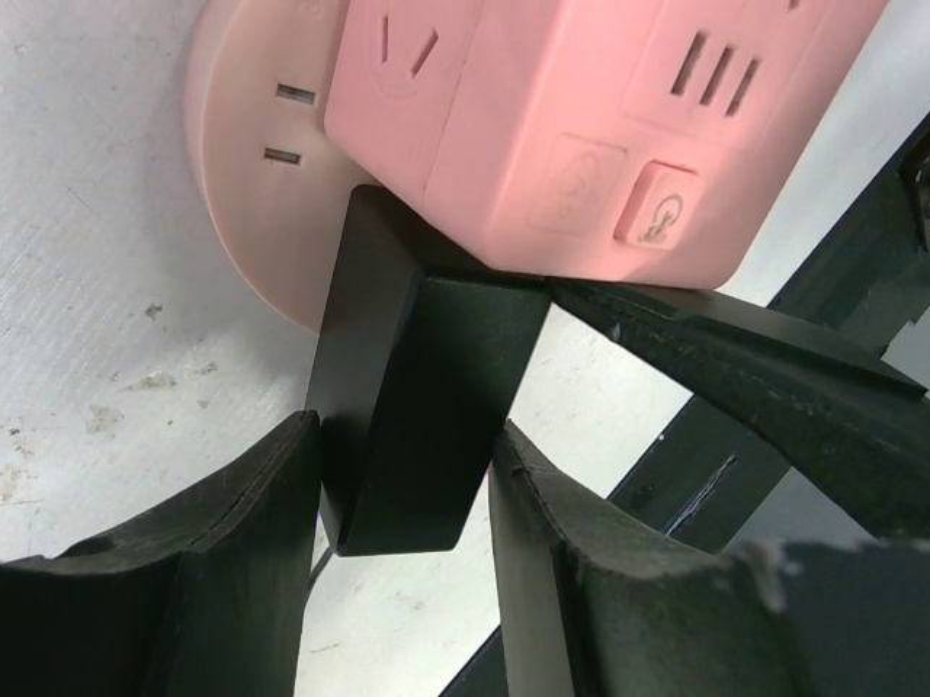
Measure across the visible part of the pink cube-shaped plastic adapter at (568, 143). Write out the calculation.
Real size: about 7.8 cm
Edges: (337, 143), (805, 143)
Size in the image = 805 - 337 = 468 px
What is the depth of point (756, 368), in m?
0.091
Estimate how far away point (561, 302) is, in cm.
10.9
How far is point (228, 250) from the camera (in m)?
0.133
